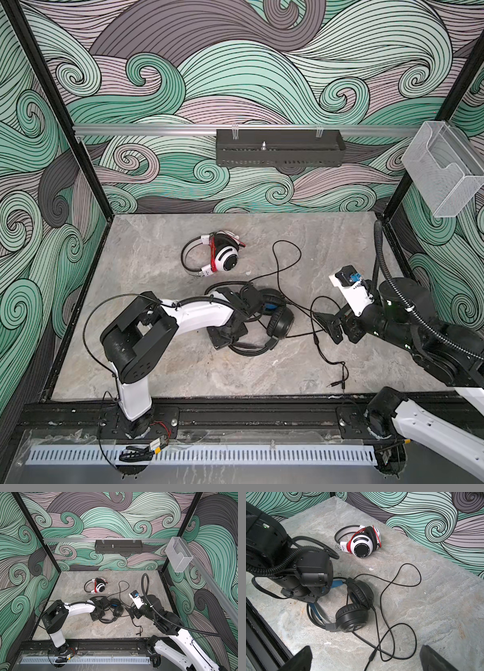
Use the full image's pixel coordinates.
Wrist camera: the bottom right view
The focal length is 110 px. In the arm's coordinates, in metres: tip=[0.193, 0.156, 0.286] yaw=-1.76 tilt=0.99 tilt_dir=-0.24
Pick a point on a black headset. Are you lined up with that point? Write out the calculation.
Black headset: pixel (352, 617)
Spot straight below the gripper: (357, 654)
Gap right in the picture ≈ -0.018 m
Gap up in the picture ≈ 0.078 m
Picture right, in the arm's axes = (cos(yaw), sin(yaw)) = (cos(-1.76), sin(-1.76)) = (-0.188, -0.982)
Picture up, in the arm's axes = (-sin(yaw), cos(yaw)) = (0.982, -0.188)
Move = gap right × picture right + gap up × picture up = -0.018 × (-0.188, -0.982) + 0.078 × (0.982, -0.188) = (0.080, 0.003) m
New position = tip + move = (0.193, 0.156) + (0.080, 0.003) = (0.273, 0.159) m
Distance to move = √(0.080² + 0.003²) = 0.080 m
Lined up (within 0.02 m)? 0.080 ≥ 0.02, so no
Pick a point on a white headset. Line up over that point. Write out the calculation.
White headset: pixel (361, 544)
Spot straight below the gripper: (357, 654)
Gap right in the picture ≈ 0.004 m
Gap up in the picture ≈ 0.364 m
Picture right, in the arm's axes = (cos(yaw), sin(yaw)) = (cos(-1.76), sin(-1.76)) = (-0.188, -0.982)
Picture up, in the arm's axes = (-sin(yaw), cos(yaw)) = (0.982, -0.188)
Move = gap right × picture right + gap up × picture up = 0.004 × (-0.188, -0.982) + 0.364 × (0.982, -0.188) = (0.357, -0.072) m
New position = tip + move = (0.193, 0.156) + (0.357, -0.072) = (0.550, 0.084) m
Distance to move = √(0.357² + (-0.072)²) = 0.364 m
Already lined up (within 0.02 m)? 0.364 ≥ 0.02, so no
